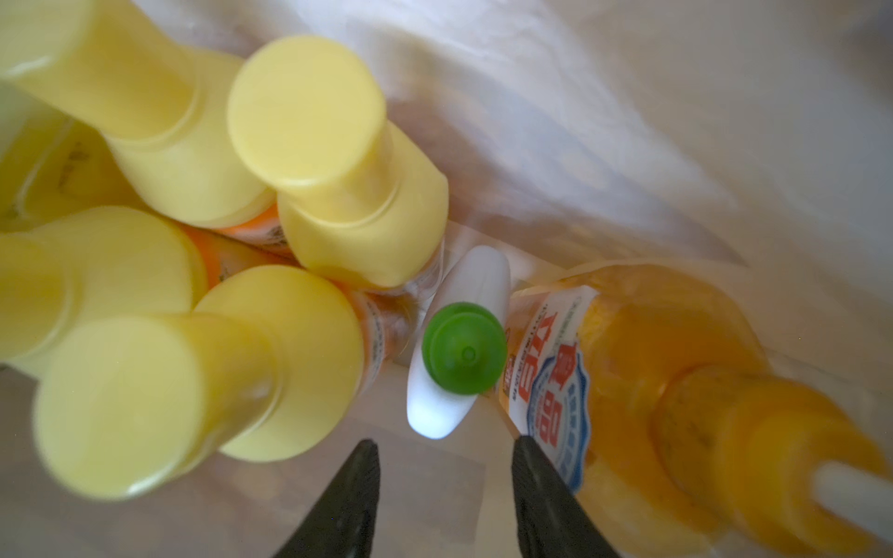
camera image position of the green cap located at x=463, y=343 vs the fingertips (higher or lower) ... higher
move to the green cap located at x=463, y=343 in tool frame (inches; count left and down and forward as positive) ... [-0.2, -1.1, 0.6]
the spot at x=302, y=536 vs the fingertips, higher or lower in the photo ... lower
